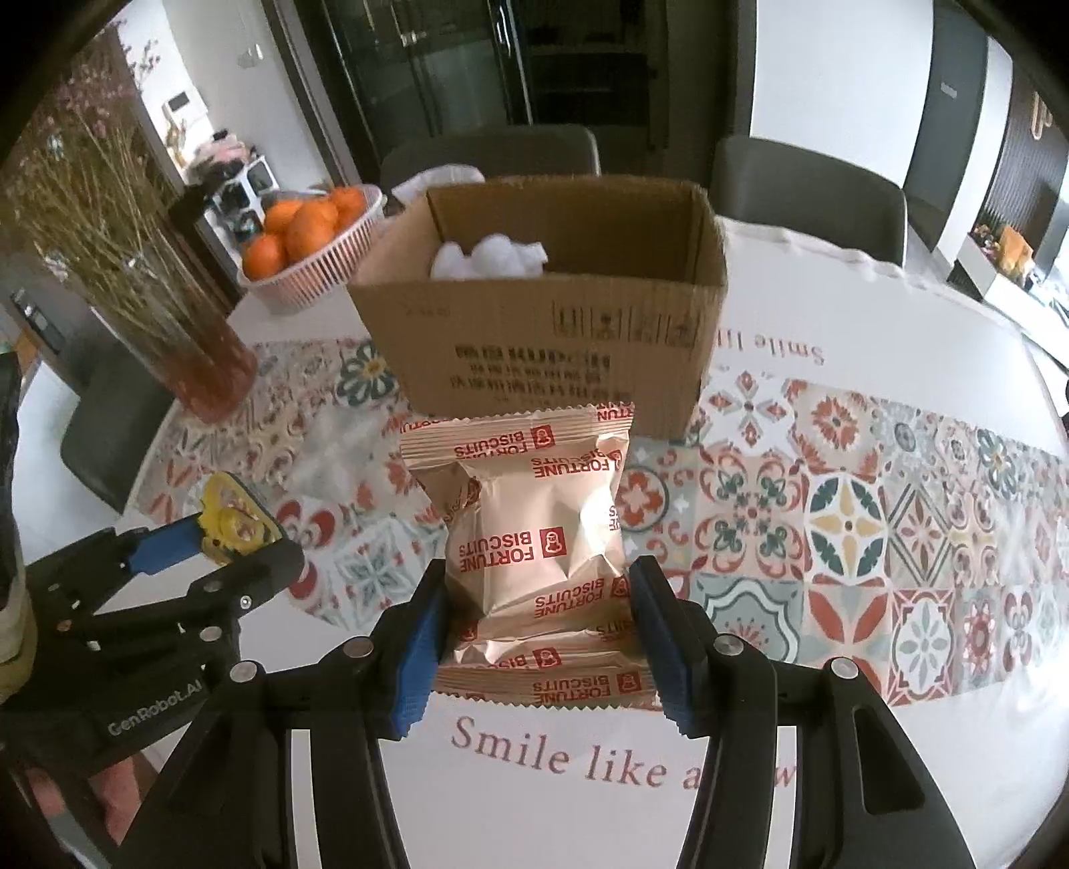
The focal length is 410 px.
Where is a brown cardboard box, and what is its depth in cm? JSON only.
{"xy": [621, 315], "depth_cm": 21.2}
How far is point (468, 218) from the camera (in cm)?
31.7
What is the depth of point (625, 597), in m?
0.102
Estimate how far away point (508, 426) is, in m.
0.112
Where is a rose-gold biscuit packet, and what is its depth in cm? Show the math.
Position in the image: (521, 486)
Edges: (515, 415), (537, 634)
Span in pixels = √((537 − 515)² + (634 − 415)²) = 220 px
True span ≈ 5.8 cm
Distance = focal length × true span / span in pixels = 410 × 5.8 / 220 = 10.8 cm
